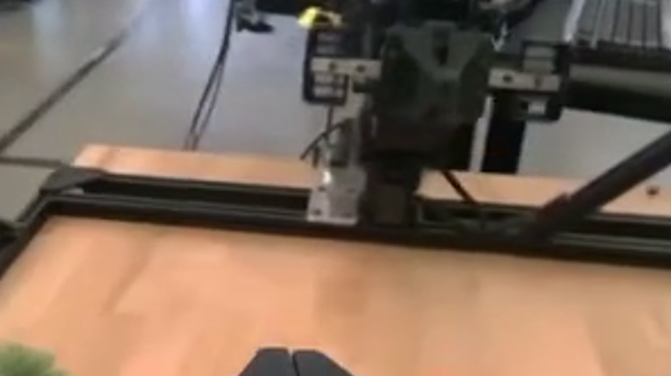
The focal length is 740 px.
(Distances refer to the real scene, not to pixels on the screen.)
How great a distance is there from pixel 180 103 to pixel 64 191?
8.629 feet

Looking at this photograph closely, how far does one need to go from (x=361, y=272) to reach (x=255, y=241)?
11.9 cm

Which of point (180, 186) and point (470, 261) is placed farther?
point (180, 186)

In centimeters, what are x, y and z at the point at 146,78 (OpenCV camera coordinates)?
(-95.6, -54.9, 365.4)

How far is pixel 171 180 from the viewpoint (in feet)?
2.747

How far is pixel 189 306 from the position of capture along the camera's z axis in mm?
651

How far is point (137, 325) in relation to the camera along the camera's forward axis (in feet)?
2.039

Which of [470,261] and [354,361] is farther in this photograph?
[470,261]

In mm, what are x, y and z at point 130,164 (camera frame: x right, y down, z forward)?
(-256, -30, 894)

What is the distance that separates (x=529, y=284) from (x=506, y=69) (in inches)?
9.69

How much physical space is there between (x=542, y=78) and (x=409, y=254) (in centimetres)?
26.5

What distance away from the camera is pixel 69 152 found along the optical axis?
112.63 inches

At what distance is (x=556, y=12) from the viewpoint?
1.283 m

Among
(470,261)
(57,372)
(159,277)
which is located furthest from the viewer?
(470,261)

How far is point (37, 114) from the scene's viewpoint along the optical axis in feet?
10.500

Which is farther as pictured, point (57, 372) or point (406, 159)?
point (406, 159)

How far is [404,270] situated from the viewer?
731mm

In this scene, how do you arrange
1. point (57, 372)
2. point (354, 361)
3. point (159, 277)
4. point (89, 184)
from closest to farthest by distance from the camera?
point (57, 372) → point (354, 361) → point (159, 277) → point (89, 184)

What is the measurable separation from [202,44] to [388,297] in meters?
3.696

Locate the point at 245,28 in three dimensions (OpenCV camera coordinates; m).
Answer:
(-0.165, -0.283, 1.335)

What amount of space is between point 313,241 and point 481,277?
0.170 m

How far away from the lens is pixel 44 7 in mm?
4743

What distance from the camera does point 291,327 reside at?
0.635 meters
